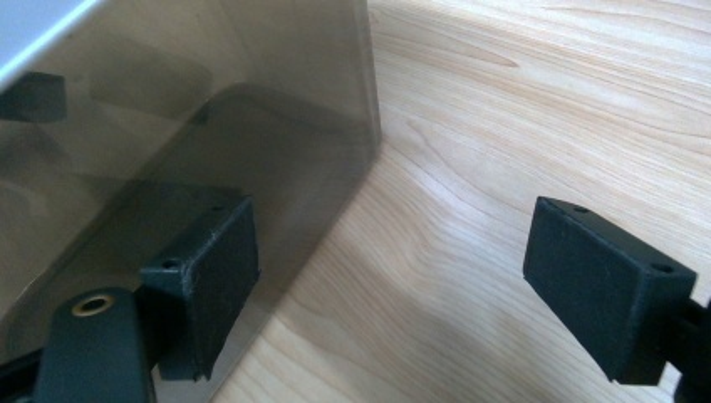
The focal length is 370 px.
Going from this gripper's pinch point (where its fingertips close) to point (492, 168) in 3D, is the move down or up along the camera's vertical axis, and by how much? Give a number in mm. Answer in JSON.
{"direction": "up", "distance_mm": 21}

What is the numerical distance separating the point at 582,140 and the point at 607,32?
7.0cm

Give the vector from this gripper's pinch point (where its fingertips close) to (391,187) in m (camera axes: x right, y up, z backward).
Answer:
(0.008, 0.013, -0.053)

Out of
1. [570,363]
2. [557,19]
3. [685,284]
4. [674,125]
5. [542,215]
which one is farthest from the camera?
[557,19]

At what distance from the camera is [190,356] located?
6.8 centimetres

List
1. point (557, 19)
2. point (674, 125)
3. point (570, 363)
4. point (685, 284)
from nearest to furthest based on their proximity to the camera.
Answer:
point (685, 284)
point (570, 363)
point (674, 125)
point (557, 19)

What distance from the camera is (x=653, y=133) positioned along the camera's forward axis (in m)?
0.149

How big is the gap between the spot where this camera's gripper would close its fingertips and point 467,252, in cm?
4.8

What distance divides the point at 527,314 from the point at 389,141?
0.096m

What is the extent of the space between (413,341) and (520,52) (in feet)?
0.505

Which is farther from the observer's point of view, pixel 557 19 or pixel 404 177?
pixel 557 19

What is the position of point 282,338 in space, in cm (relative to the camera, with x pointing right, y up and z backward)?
(-2.8, -5.4, -14.3)

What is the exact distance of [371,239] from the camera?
0.510 ft

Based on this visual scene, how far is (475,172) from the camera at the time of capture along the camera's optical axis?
16.0 centimetres

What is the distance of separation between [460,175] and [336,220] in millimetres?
58

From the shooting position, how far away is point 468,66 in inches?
7.54

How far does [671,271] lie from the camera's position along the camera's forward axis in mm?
64

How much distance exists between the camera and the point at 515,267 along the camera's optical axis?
0.136 meters

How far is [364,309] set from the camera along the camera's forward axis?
141 mm

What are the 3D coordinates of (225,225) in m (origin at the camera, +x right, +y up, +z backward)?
(-0.029, -0.006, -0.082)

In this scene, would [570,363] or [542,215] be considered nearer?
[542,215]

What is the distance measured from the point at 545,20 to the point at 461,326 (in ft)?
0.556

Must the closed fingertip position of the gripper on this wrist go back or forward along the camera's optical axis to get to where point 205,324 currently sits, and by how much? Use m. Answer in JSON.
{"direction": "back", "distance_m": 0.042}

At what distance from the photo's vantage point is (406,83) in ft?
0.643

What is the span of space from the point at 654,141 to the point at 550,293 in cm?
10.5

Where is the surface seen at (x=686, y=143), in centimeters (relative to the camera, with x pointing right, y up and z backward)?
(13.2, 2.3, -14.4)
